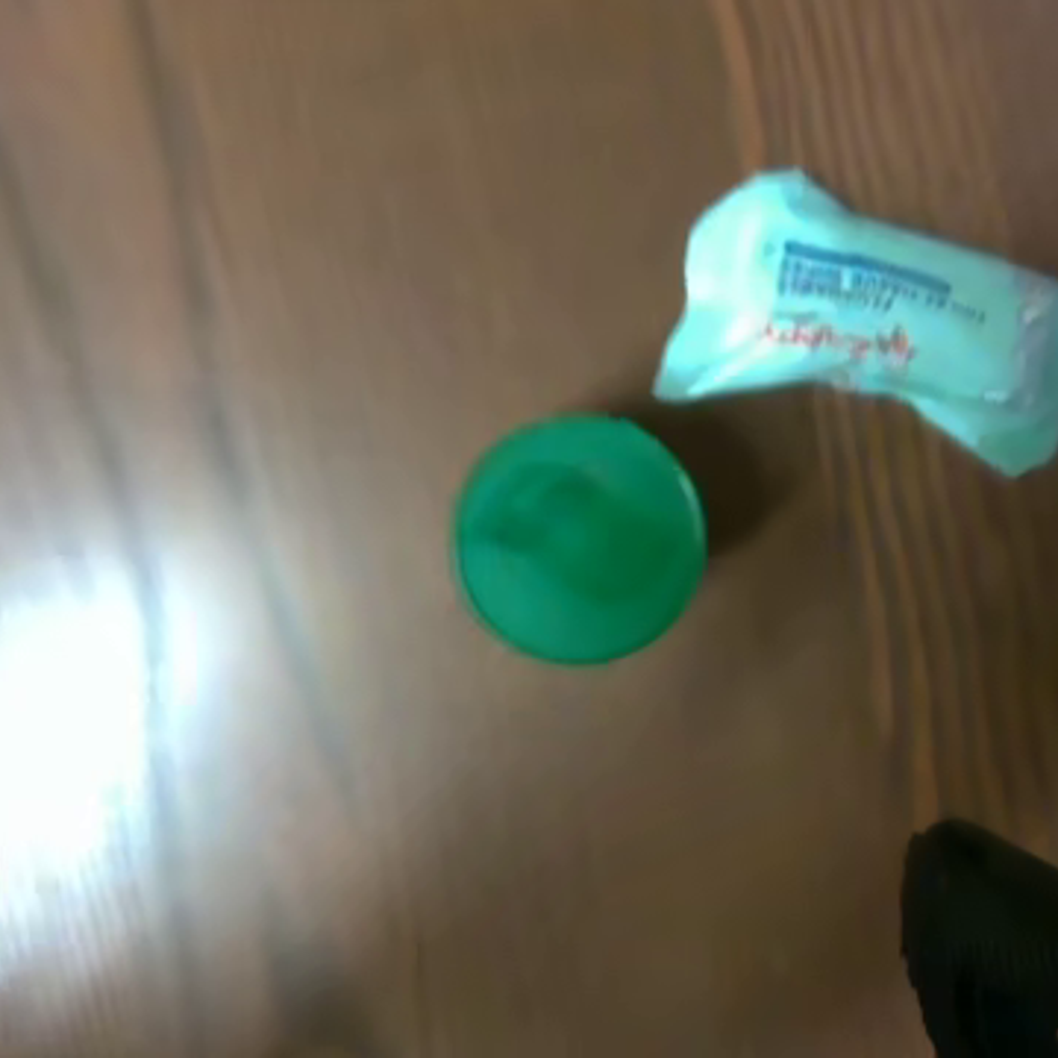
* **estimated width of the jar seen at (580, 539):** 2.5 inches.
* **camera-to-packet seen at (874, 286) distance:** 10.8 inches.
